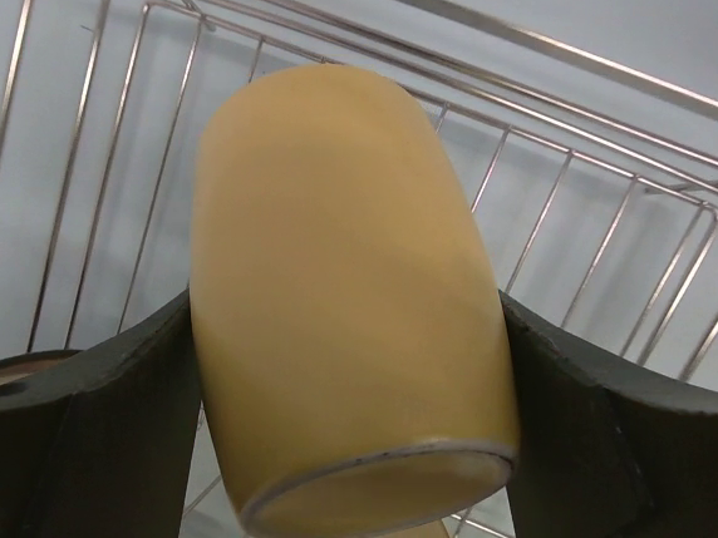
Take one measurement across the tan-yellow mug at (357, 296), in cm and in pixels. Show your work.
True span ≈ 7.1 cm
Edge pixels: (194, 324), (491, 274)
Span in pixels = √((491 - 194)² + (324 - 274)²) = 301 px
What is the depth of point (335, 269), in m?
0.103
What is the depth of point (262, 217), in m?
0.114
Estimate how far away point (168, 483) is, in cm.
10.1
